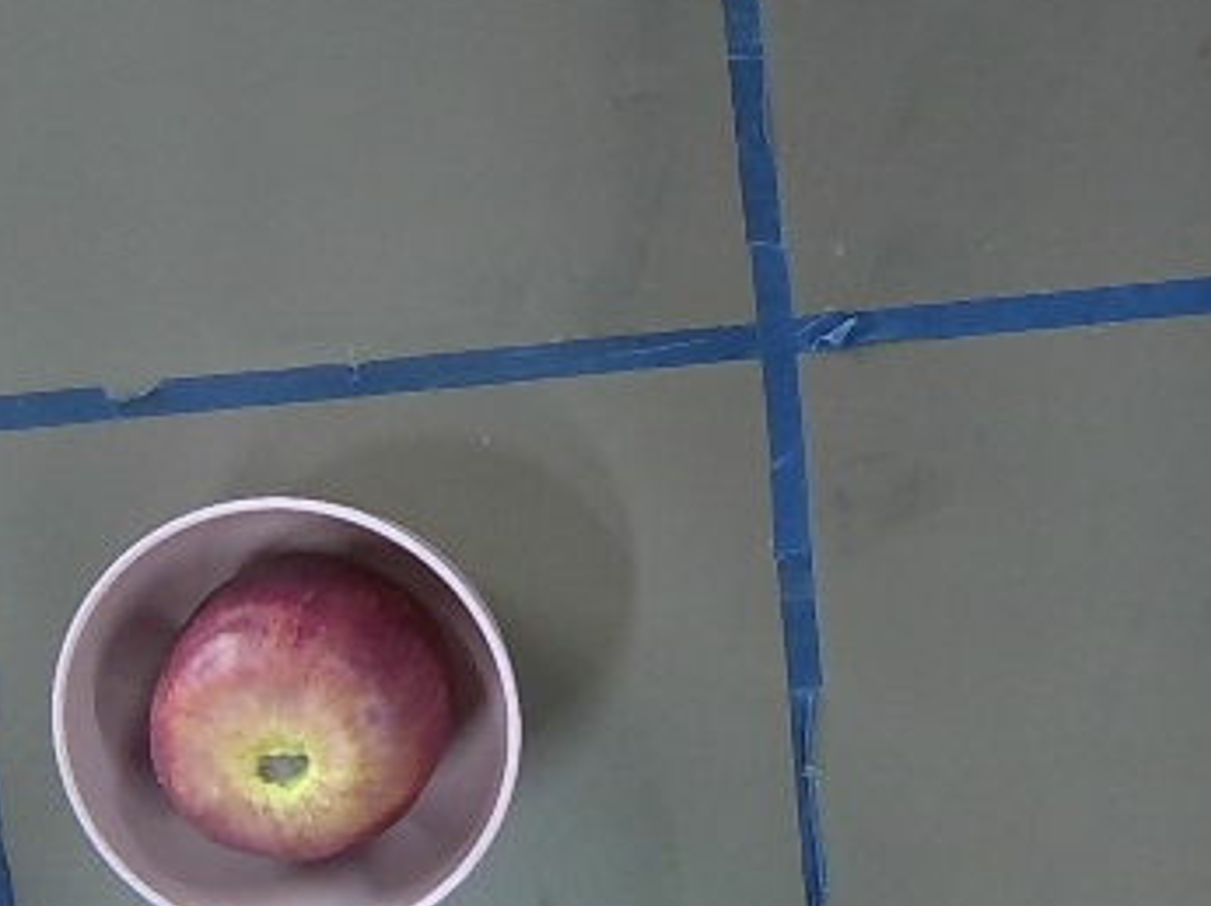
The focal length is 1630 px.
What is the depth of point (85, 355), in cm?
45.3
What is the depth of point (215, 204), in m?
0.446
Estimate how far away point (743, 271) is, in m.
0.448
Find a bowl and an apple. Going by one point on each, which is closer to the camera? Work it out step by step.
Bowl: pixel (376, 890), depth: about 44.0 cm
Apple: pixel (306, 715), depth: about 40.0 cm
Comparison: 40.0 < 44.0
Answer: apple
